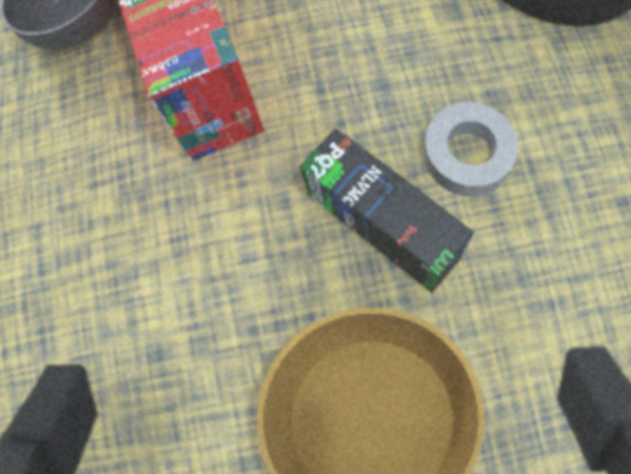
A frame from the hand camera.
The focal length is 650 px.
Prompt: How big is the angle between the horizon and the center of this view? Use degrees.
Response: 71°

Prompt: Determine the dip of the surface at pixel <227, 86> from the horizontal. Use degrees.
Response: 90°

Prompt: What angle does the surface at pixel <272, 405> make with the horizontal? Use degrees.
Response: 83°

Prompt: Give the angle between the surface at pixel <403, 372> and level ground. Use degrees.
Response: 0°

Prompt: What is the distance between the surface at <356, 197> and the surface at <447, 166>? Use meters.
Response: 0.07 meters

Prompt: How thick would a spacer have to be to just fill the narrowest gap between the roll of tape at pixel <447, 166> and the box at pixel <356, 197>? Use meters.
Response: 0.03 meters

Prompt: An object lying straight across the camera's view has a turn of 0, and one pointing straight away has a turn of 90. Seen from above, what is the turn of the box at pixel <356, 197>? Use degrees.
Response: 41°

